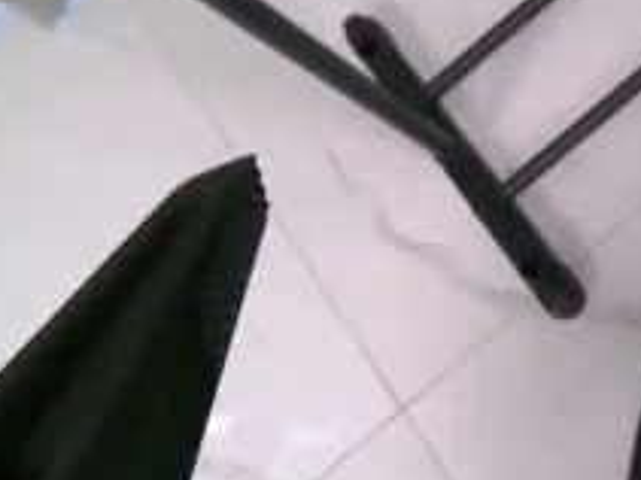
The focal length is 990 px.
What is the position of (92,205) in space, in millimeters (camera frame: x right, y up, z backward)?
(-253, 41, -1247)

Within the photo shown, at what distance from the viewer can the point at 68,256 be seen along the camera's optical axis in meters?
1.245

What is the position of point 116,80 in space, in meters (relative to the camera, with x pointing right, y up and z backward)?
(-0.234, 0.193, -1.277)

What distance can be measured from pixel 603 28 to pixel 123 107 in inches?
23.27

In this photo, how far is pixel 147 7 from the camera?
4.207ft

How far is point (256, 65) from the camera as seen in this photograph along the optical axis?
46.42 inches

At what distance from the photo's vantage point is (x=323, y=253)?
107.9 cm

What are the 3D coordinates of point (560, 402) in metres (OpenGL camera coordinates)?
(0.228, -0.155, -0.913)

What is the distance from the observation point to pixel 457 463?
953mm

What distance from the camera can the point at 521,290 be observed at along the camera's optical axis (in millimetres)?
959

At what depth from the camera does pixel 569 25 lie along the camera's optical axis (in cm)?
99.0

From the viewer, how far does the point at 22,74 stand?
1.349 meters

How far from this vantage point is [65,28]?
1337 millimetres
